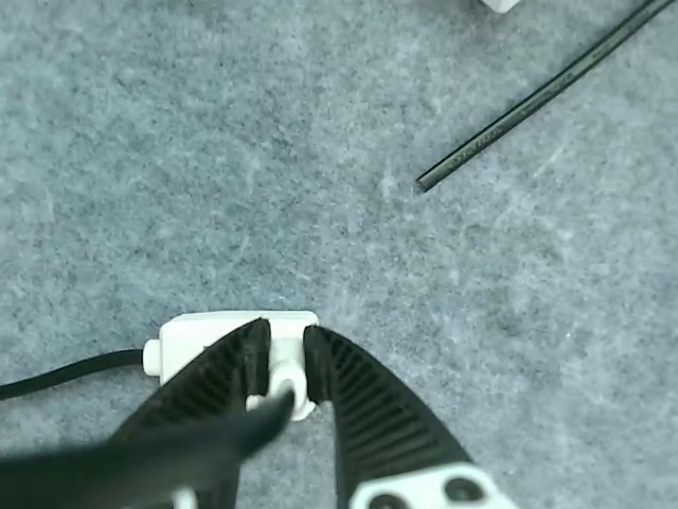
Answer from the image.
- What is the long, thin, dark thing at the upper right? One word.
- Cable
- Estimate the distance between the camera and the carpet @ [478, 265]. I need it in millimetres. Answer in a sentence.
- The z-distance from the camera to the carpet @ [478, 265] is 174 mm.
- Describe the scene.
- A gripper with black ribbed fingers is closed around part of a white plastic piece that has a black cable coming out of its left side. The end of another dark cable lies at the upper right, and a bit of something white shows at the top edge. Everything is on a mottled grey, felt-like surface.
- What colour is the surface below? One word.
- Grey
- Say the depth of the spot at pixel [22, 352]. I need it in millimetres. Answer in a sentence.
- The spot at pixel [22, 352] is at a depth of 198 mm.
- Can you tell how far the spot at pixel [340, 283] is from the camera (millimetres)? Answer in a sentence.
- From the lens, the spot at pixel [340, 283] is about 181 mm away.
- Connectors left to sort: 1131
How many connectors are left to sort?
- There are 1131 connectors left to sort.
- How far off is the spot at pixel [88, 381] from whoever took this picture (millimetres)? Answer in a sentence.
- Seen from the camera, the spot at pixel [88, 381] lies at a depth of 194 mm.
